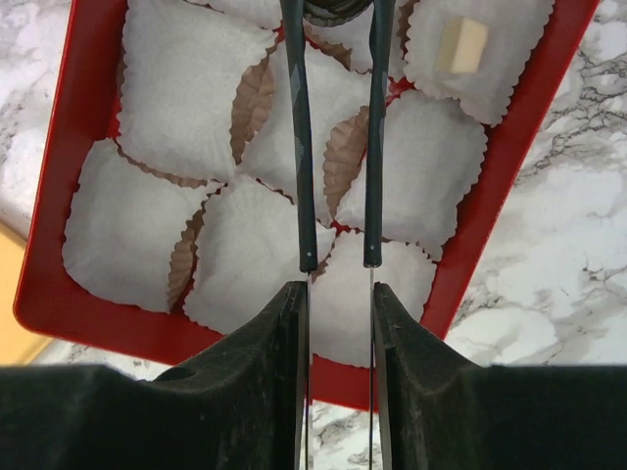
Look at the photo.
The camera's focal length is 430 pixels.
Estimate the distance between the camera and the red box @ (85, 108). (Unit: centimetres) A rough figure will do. about 20 cm
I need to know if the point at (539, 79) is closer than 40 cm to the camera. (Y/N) Y
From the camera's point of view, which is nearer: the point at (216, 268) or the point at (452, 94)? the point at (452, 94)
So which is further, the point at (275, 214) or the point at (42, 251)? the point at (275, 214)
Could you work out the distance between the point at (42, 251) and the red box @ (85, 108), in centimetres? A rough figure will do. about 7 cm
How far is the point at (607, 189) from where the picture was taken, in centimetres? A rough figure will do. about 26 cm
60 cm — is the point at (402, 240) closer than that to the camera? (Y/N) Y
